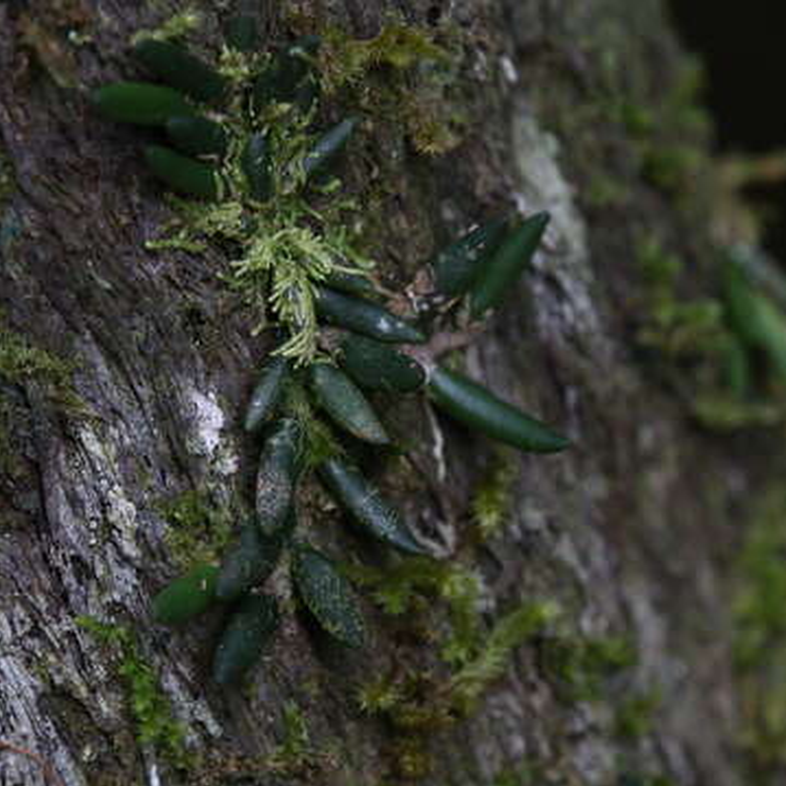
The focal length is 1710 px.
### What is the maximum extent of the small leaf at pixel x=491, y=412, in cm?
2.5 centimeters

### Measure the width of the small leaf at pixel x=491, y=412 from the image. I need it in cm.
0.6 centimeters

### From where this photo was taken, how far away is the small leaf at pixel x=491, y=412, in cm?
28.5 centimeters

